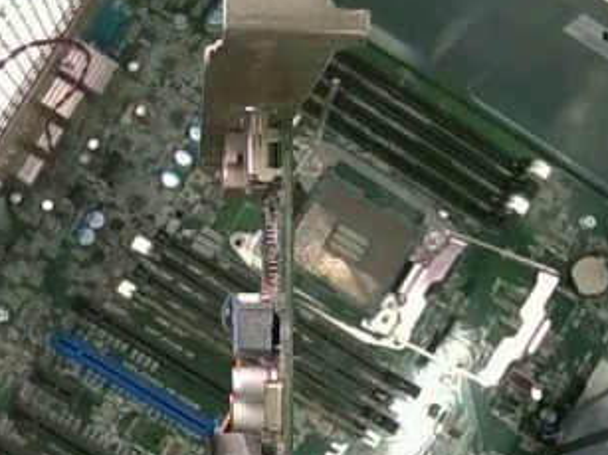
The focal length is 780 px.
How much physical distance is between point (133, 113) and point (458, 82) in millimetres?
160

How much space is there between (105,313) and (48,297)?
1.19 inches

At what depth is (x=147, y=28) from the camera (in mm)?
397

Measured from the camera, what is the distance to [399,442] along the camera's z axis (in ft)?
1.29

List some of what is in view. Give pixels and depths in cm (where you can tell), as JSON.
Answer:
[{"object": "green motherboard", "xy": [98, 347], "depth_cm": 37.5}, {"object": "gpu", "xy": [258, 446]}, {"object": "silvery end bracket", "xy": [278, 38]}]

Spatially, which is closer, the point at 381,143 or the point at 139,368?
the point at 139,368

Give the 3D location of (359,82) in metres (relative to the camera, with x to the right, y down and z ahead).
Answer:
(0.026, -0.071, 0.406)

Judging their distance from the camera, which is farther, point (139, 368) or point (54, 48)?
point (139, 368)

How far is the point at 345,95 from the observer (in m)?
0.41

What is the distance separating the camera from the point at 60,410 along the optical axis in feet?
1.21

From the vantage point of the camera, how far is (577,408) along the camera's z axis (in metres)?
0.41

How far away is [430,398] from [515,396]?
43 mm

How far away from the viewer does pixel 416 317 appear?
39.3 centimetres

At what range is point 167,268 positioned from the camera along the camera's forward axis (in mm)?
382

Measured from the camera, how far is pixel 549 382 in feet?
1.34

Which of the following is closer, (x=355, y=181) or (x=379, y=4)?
(x=379, y=4)

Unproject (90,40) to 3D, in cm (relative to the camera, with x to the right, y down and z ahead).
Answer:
(-10.3, -8.9, 37.8)

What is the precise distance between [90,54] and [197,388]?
16.6cm
